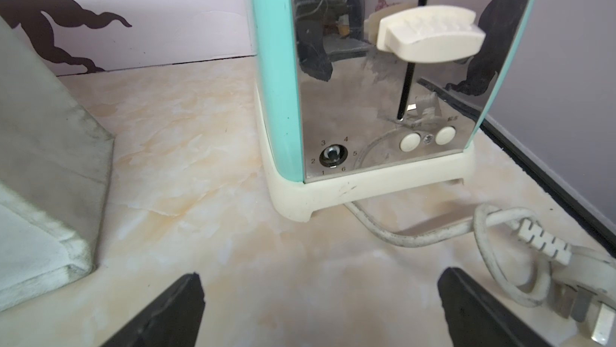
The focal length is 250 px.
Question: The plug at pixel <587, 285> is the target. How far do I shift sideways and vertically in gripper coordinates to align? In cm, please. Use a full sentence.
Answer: Aligning the claw with the plug at pixel <587, 285> in the end effector's frame takes 15.7 centimetres to the right and 5.1 centimetres down.

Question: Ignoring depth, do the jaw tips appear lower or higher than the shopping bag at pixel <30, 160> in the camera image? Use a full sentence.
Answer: In the camera image, the jaw tips appear lower than the shopping bag at pixel <30, 160>.

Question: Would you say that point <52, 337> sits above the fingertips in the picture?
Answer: No.

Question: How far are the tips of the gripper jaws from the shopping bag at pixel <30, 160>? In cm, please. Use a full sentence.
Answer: The gap between the jaw tips and the shopping bag at pixel <30, 160> is about 20.9 centimetres.

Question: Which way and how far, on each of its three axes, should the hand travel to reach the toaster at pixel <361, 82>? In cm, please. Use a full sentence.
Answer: Seen from the gripper's frame, the fingertips reach the toaster at pixel <361, 82> by moving 2.2 centimetres to the right, 5.0 centimetres up and 8.8 centimetres forward.

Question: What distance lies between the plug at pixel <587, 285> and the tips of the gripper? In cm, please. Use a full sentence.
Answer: The distance from the fingertips to the plug at pixel <587, 285> is 17.0 centimetres.

